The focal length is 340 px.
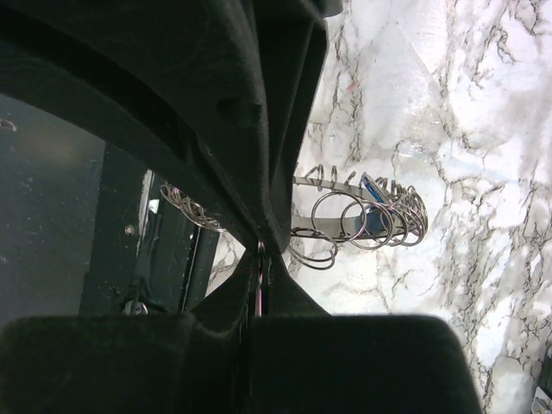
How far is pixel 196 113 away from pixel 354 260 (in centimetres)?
30.2

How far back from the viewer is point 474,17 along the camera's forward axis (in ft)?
0.942

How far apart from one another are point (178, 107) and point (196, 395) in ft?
0.151

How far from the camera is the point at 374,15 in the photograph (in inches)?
11.92

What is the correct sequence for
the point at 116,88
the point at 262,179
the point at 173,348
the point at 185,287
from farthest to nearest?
the point at 185,287 > the point at 262,179 > the point at 116,88 > the point at 173,348

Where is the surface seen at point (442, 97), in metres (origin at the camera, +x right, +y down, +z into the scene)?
(0.147, -0.100, 0.302)

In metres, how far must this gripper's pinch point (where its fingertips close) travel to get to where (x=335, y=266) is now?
0.211

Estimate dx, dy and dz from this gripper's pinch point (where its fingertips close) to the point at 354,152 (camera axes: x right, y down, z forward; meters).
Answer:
(0.079, -0.074, 0.176)

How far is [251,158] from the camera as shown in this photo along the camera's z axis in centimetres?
7.8

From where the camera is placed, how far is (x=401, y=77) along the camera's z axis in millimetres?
306

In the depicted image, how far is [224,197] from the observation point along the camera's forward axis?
97 millimetres

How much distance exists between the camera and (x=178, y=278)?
389mm

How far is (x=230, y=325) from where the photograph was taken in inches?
2.69

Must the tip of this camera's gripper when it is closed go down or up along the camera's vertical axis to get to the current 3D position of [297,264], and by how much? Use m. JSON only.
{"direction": "down", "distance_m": 0.038}

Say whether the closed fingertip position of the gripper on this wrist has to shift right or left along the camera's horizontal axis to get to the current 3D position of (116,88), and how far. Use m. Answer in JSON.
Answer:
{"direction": "left", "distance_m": 0.022}

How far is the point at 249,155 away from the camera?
0.077 meters

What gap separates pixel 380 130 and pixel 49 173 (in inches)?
14.88

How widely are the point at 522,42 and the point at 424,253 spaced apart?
7.83 inches

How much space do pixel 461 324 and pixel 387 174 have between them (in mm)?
165

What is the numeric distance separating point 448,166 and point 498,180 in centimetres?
4.5

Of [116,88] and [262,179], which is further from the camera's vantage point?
[262,179]

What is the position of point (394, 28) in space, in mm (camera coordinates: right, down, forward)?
(104, -162, 301)

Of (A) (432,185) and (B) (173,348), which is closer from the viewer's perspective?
(B) (173,348)

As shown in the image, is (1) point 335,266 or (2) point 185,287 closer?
(1) point 335,266

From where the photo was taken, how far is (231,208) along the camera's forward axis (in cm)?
10.1

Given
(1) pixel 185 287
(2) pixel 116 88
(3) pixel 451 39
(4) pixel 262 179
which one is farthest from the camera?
(1) pixel 185 287

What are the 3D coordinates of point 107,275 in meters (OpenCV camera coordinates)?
(-0.205, 0.080, 0.403)
